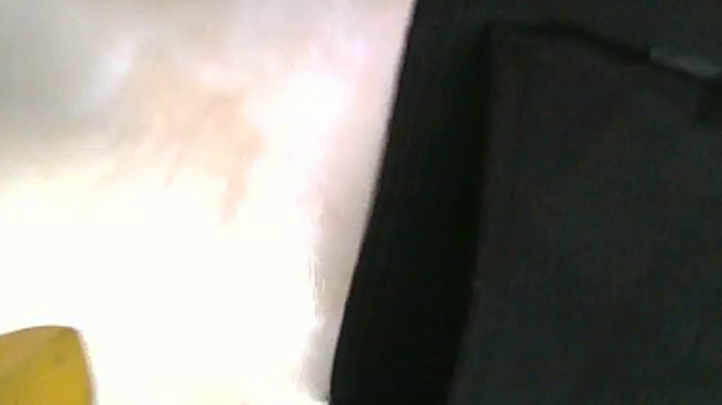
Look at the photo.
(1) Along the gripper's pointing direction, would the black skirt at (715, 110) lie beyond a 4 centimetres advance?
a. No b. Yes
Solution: b.
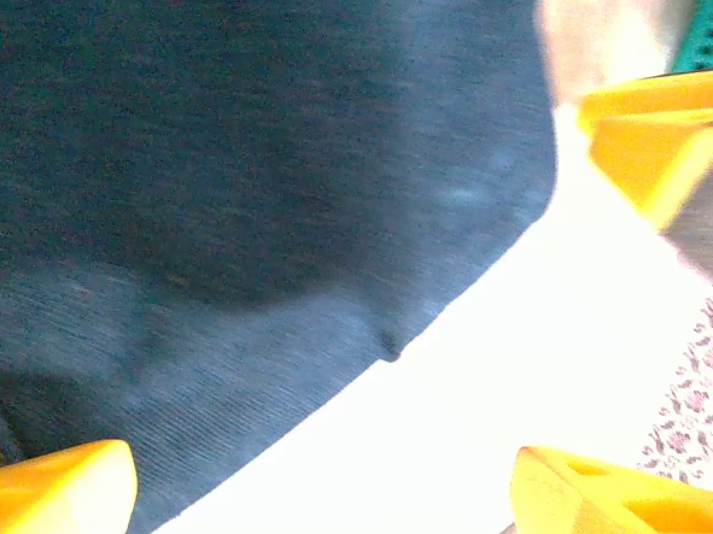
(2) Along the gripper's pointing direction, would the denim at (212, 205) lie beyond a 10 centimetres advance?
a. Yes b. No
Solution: b.
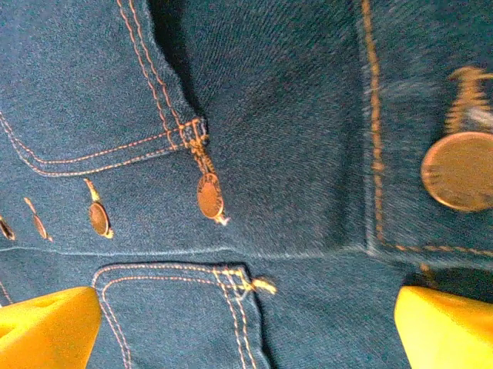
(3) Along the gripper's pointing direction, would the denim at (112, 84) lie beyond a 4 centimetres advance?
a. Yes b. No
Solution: a.
